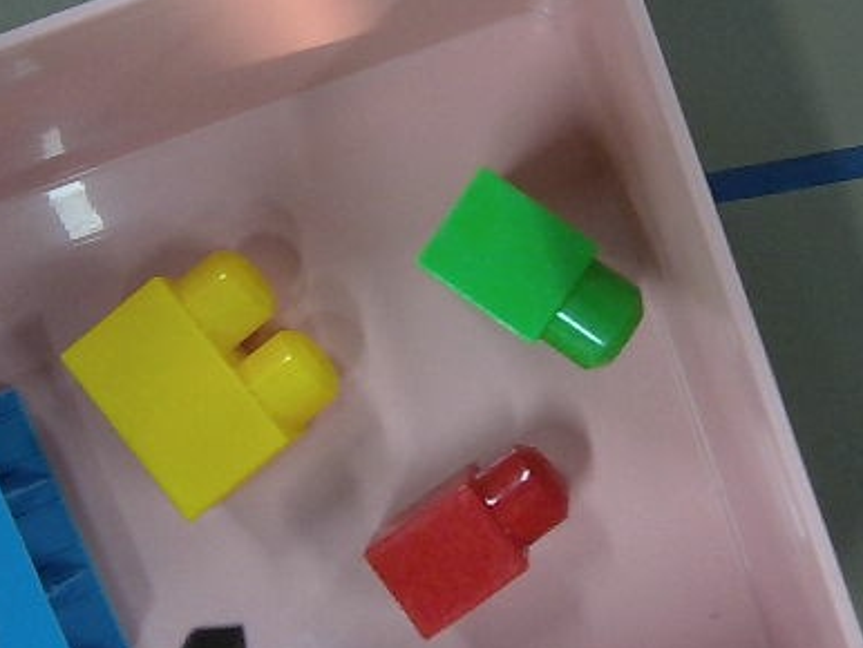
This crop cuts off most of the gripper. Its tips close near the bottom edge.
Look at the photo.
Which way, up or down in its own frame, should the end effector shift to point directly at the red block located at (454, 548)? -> It's down in the gripper's frame.
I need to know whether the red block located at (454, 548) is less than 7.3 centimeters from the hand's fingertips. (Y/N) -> N
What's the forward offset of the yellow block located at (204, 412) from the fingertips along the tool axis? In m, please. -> That'd be 0.14 meters.
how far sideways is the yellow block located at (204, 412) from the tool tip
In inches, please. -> Maybe 4 inches to the left.
